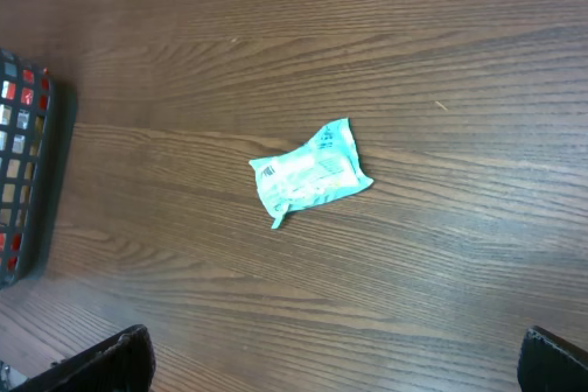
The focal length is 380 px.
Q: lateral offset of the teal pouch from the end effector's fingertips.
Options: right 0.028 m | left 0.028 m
left 0.028 m
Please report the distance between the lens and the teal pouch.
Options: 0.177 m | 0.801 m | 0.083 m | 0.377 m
0.377 m
